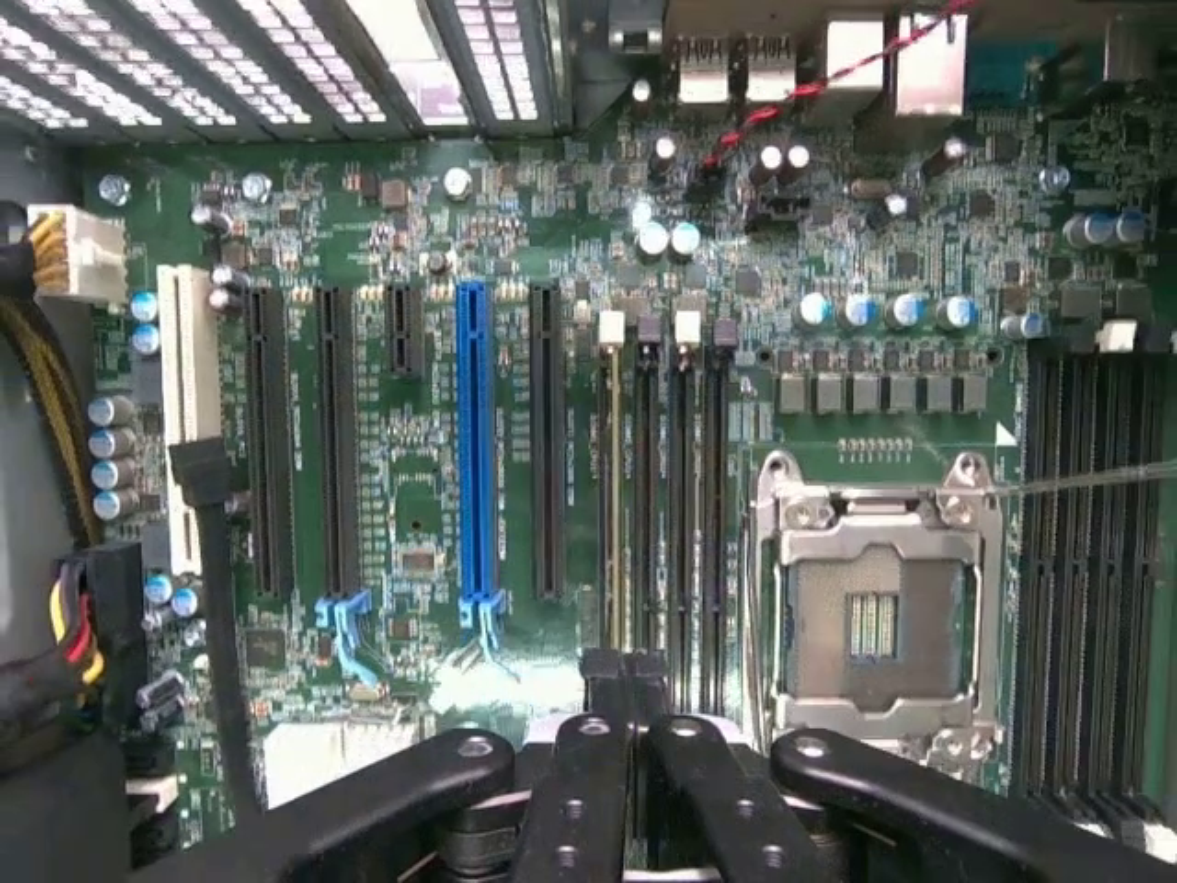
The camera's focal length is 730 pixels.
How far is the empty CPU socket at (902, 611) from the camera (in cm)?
21.8
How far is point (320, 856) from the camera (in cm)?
7.7
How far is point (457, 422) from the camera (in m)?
0.21
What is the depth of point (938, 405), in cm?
20.4
